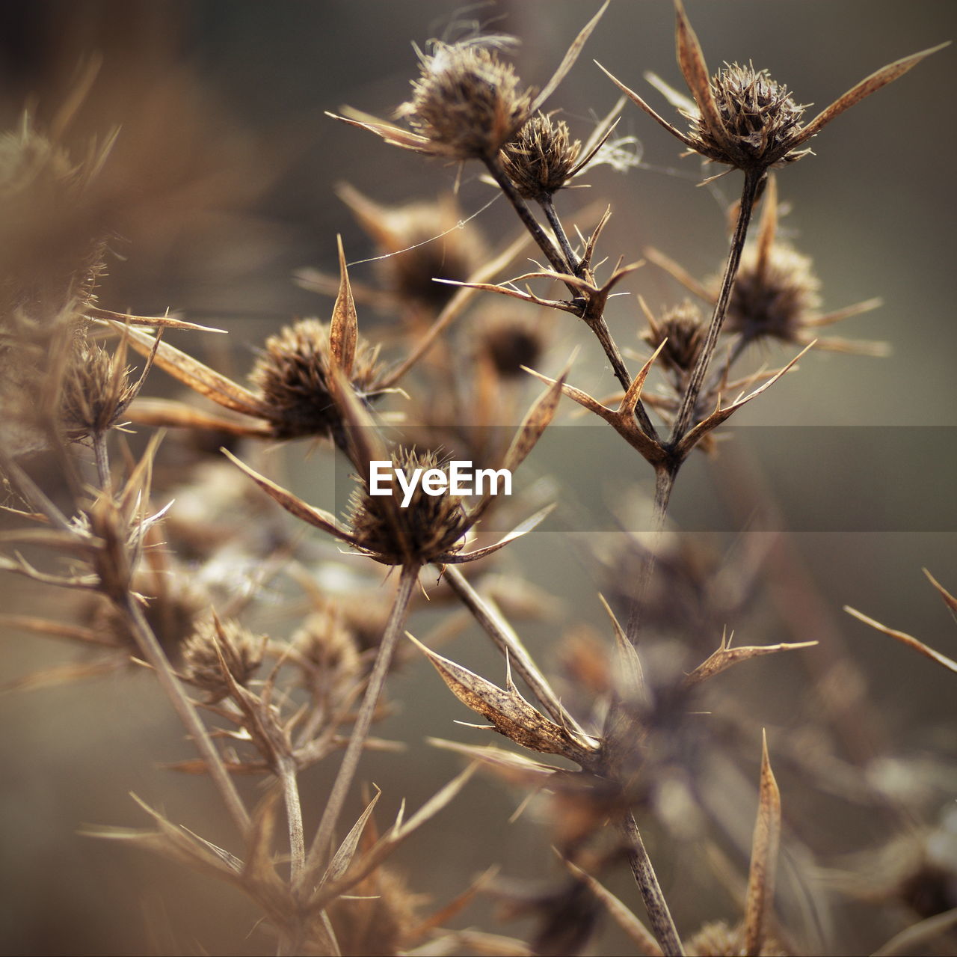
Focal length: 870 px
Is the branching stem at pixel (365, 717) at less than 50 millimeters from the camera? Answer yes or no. no
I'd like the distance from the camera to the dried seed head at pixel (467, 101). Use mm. roughly 100 millimeters
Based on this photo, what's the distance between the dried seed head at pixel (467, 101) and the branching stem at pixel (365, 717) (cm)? roughly 7.1 centimeters
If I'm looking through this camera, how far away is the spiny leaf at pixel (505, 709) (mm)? roughly 103 millimeters
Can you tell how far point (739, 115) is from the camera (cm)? roughly 10.5 centimeters
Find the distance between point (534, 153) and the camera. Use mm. roughly 107 millimeters
